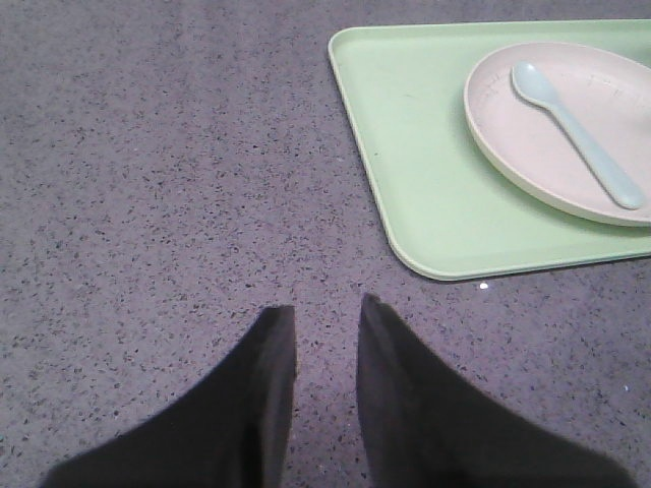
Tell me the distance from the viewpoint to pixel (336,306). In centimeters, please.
about 29.4 centimeters
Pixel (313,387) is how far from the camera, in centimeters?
about 26.4 centimeters
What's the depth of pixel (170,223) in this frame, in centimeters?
about 32.0 centimeters
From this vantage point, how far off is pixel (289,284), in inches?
about 11.8 inches
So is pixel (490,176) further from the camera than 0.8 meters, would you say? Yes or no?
no
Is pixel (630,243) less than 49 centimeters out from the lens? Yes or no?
yes
